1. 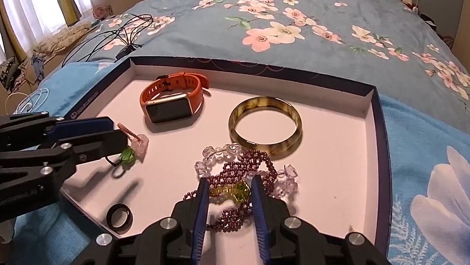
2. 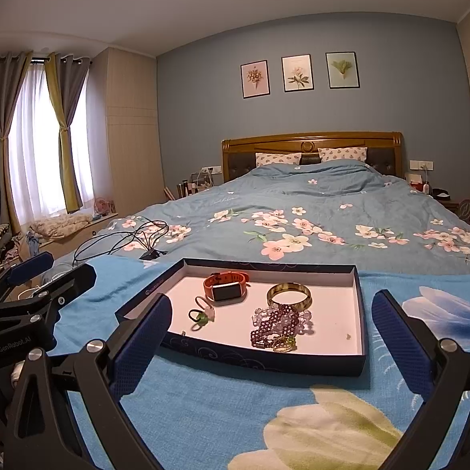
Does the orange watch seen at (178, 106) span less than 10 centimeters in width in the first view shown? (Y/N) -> Y.
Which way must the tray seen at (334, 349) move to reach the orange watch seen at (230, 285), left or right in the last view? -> Left.
